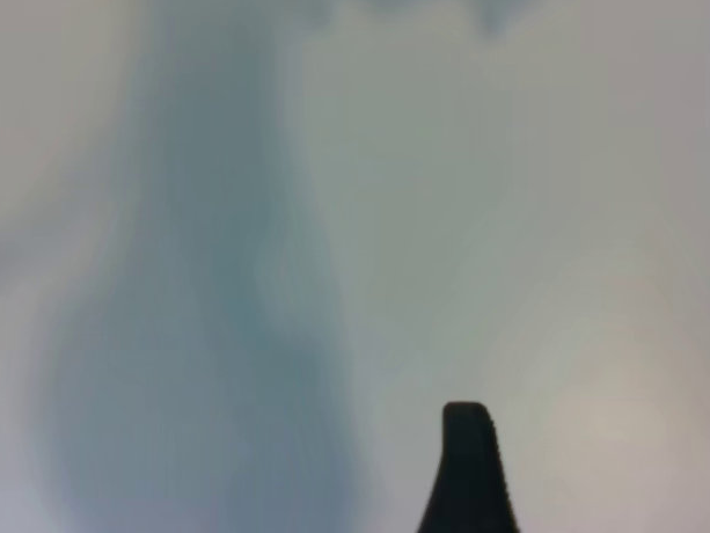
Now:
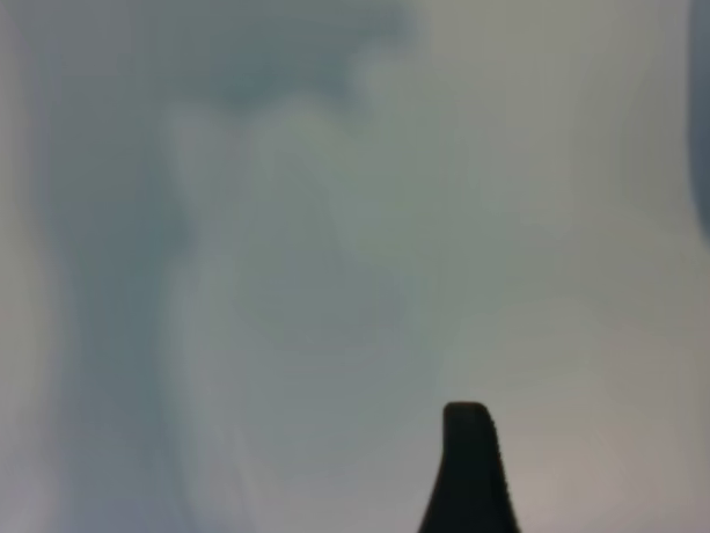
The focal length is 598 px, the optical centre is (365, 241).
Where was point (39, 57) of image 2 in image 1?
out of view
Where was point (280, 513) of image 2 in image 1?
out of view
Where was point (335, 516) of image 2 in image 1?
out of view
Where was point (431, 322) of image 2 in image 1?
out of view
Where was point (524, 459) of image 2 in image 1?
out of view
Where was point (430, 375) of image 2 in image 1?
out of view
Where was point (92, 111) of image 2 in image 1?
out of view
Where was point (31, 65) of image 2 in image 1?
out of view
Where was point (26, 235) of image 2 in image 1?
out of view
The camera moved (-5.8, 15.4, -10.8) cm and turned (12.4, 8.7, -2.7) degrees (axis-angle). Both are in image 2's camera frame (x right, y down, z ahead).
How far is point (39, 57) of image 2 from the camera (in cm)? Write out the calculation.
Same point in image 1: out of view, so can't triangulate
Depth ≈ 27.5 cm
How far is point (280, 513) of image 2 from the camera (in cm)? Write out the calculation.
Same point in image 1: out of view, so can't triangulate
Depth ≈ 29.3 cm
